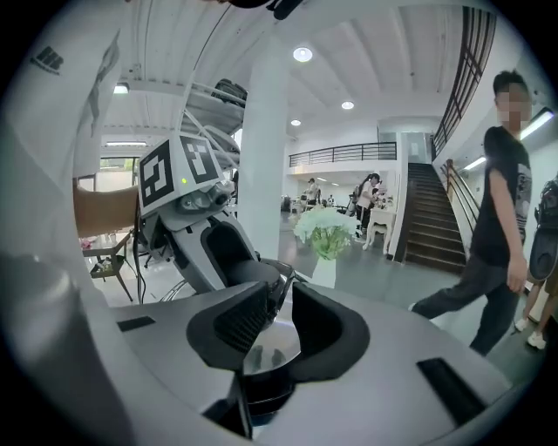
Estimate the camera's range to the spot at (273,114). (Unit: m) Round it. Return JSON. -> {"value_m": 0.81}
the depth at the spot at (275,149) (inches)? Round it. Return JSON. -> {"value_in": 34}
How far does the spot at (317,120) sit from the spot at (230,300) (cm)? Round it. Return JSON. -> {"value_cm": 834}
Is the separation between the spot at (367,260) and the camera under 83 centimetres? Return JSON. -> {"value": false}
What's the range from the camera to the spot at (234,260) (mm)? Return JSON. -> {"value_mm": 178}
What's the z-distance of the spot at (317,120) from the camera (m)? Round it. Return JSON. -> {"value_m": 6.12}
